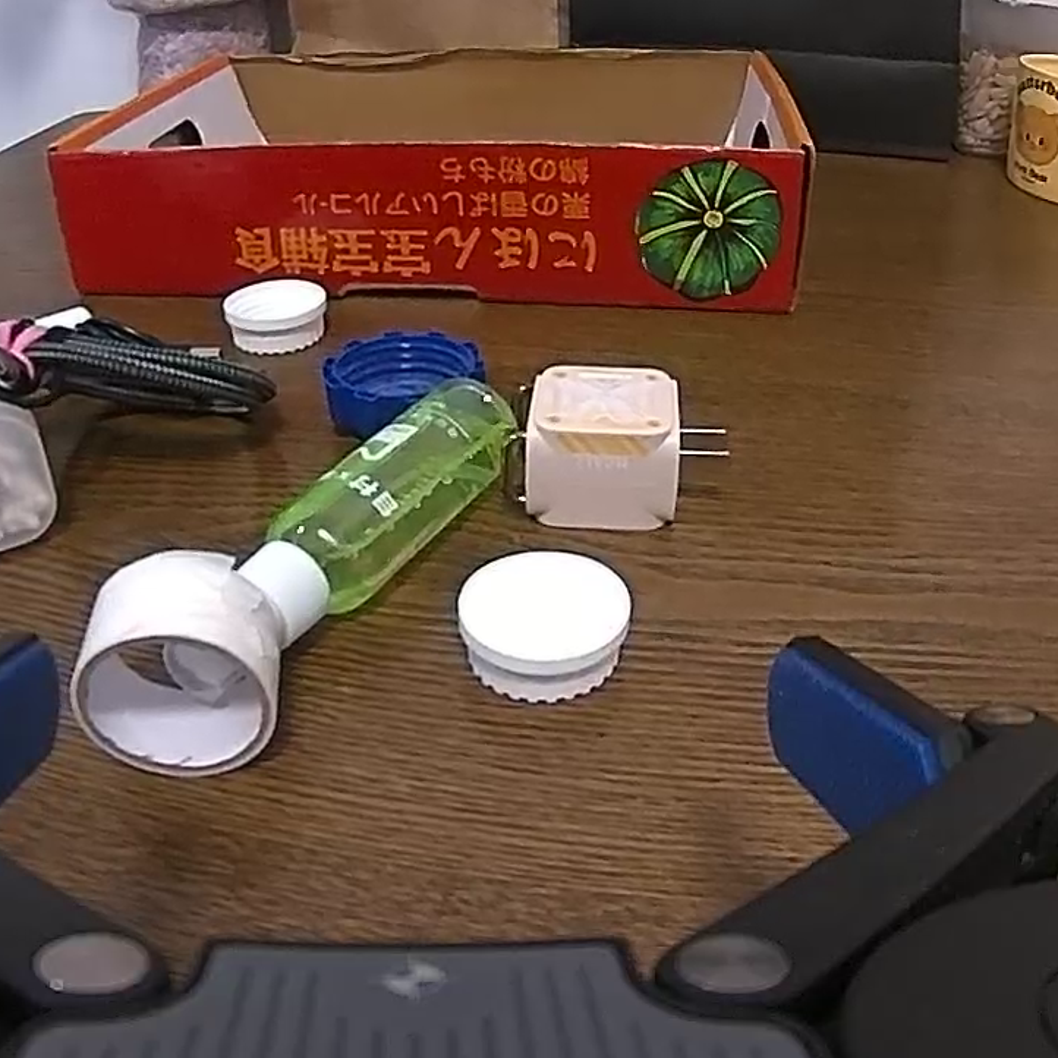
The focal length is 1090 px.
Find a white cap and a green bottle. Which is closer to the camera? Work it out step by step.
White cap: pixel (541, 622), depth: about 24.5 cm
Green bottle: pixel (402, 490), depth: about 28.2 cm
Comparison: 24.5 < 28.2
Closer to the camera: white cap
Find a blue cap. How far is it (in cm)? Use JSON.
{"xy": [378, 377], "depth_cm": 36.0}
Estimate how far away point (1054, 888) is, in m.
0.06
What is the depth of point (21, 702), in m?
0.12
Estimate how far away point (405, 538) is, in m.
0.28
